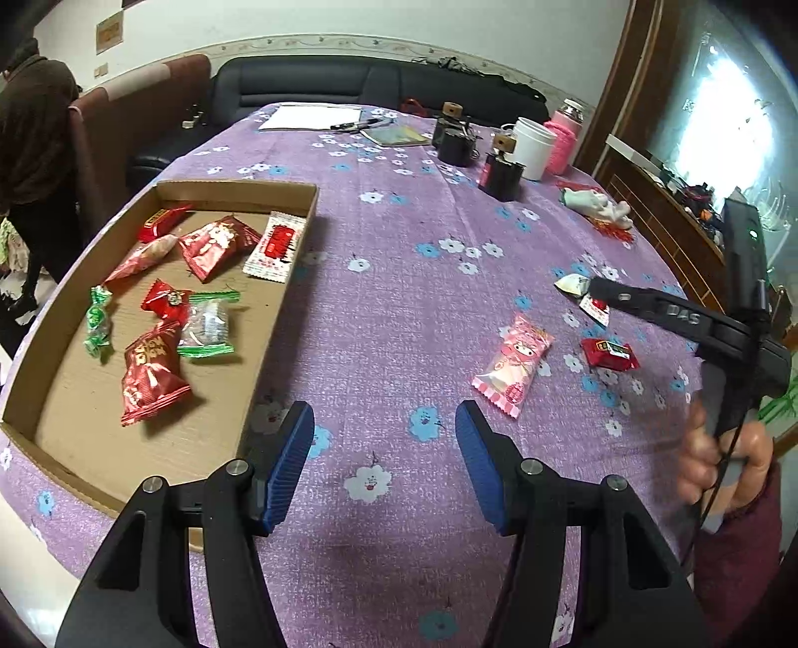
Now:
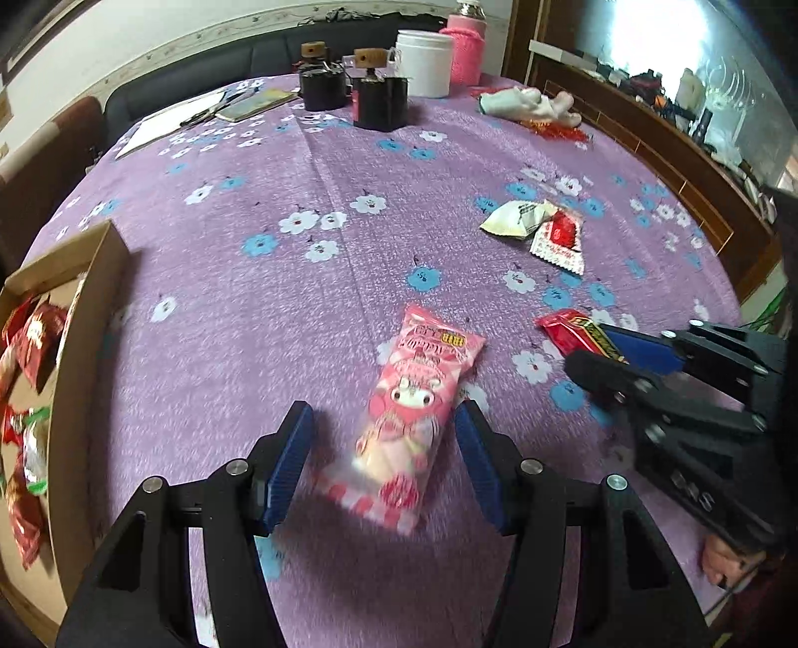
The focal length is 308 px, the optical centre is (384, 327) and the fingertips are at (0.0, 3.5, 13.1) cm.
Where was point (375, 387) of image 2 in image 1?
[502, 344]
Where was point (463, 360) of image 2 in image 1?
[545, 343]
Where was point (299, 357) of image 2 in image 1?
[458, 320]
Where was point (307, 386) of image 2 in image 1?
[463, 335]
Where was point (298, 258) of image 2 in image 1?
[454, 267]
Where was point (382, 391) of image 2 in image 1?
[508, 345]
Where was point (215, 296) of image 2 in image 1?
[401, 270]
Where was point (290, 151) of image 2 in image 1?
[438, 192]
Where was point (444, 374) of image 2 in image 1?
[538, 345]
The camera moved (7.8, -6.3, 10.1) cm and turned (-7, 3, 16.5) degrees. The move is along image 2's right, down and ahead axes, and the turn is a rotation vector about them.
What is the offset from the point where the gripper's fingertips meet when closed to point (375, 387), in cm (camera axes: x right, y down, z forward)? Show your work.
Match in image 1: (502, 344)
Lens distortion: small
With the camera's turn undone = (502, 344) rotated by (7, -3, -16.5) degrees = (479, 275)
Parallax in y = 275 - 387 = -112 px
Pixels from centre = 275 - 327 = -52 px
Depth = (focal length × move down - pixels from centre × move ahead) / parallax = (308 × (-6.3) - (-52) × 10.1) / (-112) = (-1940.4 - (-525.2)) / (-112) = -1415.2 / (-112) = 12.6 cm
Right of the camera = (x - centre x) × depth / focal length = (375 - 384) × 12.6 / 308 = -0.4 cm
Down from the camera = (y - centre y) × depth / focal length = (387 - 327) × 12.6 / 308 = 2.5 cm
From the fingertips = (right, down, depth) - fingertips = (-0.4, 2.5, 12.6) - (0.0, 3.5, 13.1) = (-0.4, -1.0, -0.5) cm
Between the fingers? maybe
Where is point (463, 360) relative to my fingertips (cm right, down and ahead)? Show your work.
Match in image 1: (545, 343)
Lens distortion: significant, but it mostly cancels in the depth
With the camera's turn undone = (545, 343) rotated by (7, -3, -16.5) degrees = (519, 262)
Parallax in y = 262 - 360 = -98 px
Pixels from centre = 262 - 327 = -65 px
Depth = (focal length × move down - pixels from centre × move ahead) / parallax = (308 × (-6.3) - (-65) × 10.1) / (-98) = (-1940.4 - (-656.5)) / (-98) = -1283.9 / (-98) = 13.1 cm
Right of the camera = (x - centre x) × depth / focal length = (463 - 384) × 13.1 / 308 = 3.4 cm
Down from the camera = (y - centre y) × depth / focal length = (360 - 327) × 13.1 / 308 = 1.4 cm
From the fingertips = (right, down, depth) - fingertips = (3.4, 1.4, 13.1) - (0.0, 3.5, 13.1) = (3.4, -2.1, 0.0) cm
Between the fingers? no
